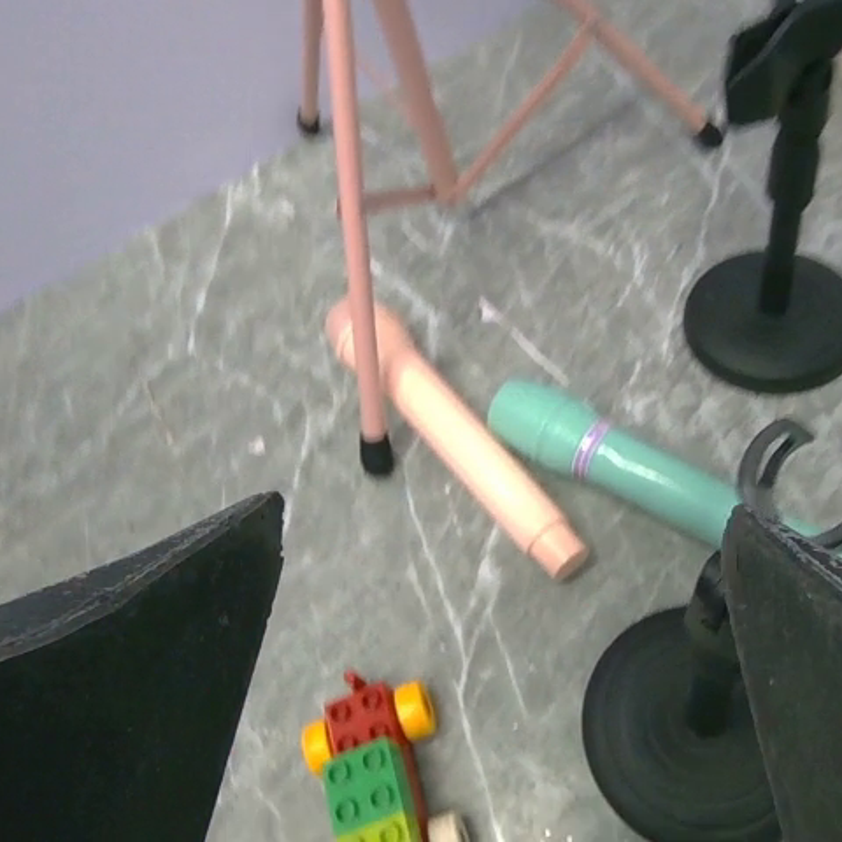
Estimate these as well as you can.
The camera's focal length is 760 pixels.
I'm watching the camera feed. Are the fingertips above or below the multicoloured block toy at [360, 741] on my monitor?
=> above
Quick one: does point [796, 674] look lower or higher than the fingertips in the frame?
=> lower
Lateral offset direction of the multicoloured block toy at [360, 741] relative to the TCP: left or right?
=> left
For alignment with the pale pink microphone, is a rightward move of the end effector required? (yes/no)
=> no
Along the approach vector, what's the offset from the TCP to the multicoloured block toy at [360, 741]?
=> about 0.029 m
